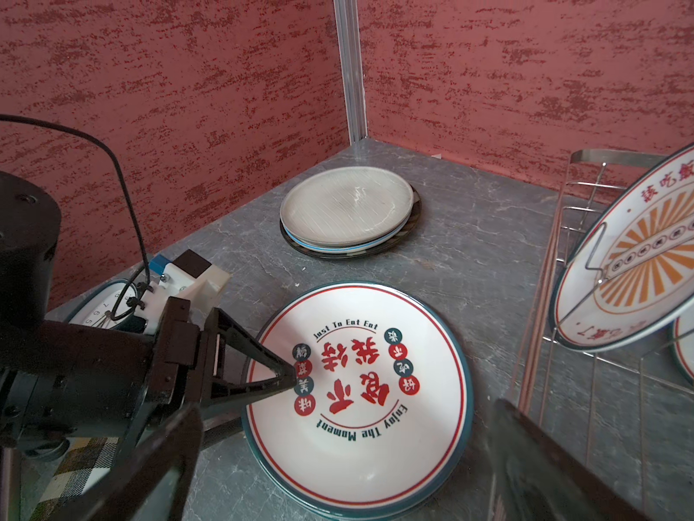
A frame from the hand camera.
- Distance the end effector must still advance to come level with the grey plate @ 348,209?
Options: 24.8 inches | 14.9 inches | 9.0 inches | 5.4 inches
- 14.9 inches
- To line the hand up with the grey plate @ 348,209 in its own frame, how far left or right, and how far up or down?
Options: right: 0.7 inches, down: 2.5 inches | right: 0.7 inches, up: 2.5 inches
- right: 0.7 inches, down: 2.5 inches
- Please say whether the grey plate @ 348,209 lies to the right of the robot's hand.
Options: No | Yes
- Yes
